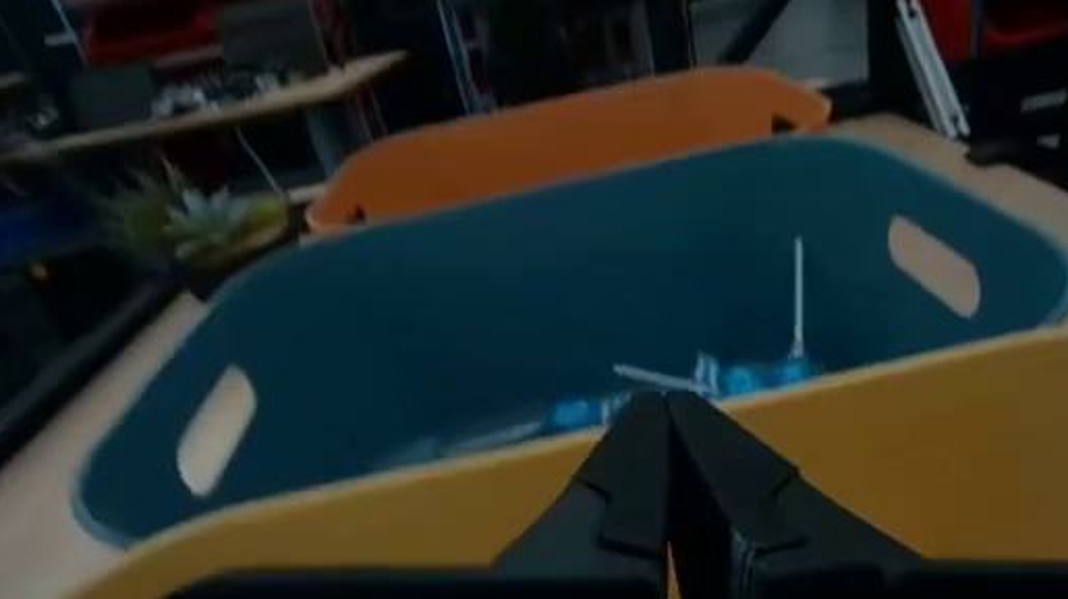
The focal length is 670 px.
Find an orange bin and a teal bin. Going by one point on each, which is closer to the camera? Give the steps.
Orange bin: pixel (461, 162), depth ≈ 47.6 cm
Teal bin: pixel (407, 332), depth ≈ 32.7 cm
Depths: 32.7 < 47.6
Answer: teal bin
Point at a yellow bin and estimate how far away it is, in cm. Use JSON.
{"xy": [1042, 444], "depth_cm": 15.8}
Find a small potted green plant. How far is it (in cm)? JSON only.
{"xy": [200, 235], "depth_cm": 49.6}
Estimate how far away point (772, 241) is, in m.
0.324
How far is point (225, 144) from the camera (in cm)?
268.3
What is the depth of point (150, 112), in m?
2.513
